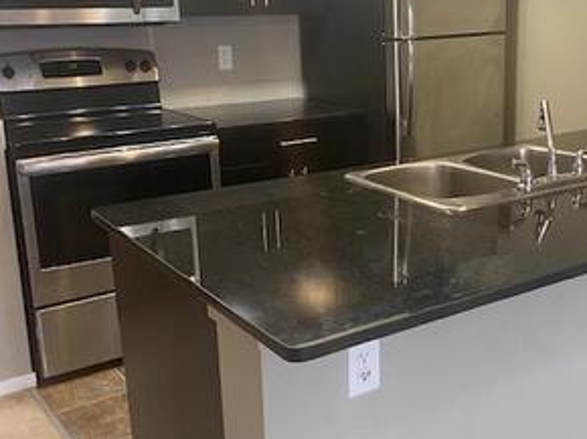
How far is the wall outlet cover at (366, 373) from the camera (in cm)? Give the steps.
Edge pixels: (363, 343), (364, 395)
Actual span ≈ 10.0 cm
Span in pixels = sqrt((364 - 363)^2 + (395 - 343)^2) = 52 px
Focal length ≈ 750 px
Distance = focal length * actual span / span in pixels = 750 * 10.0 / 52 = 144.2 cm
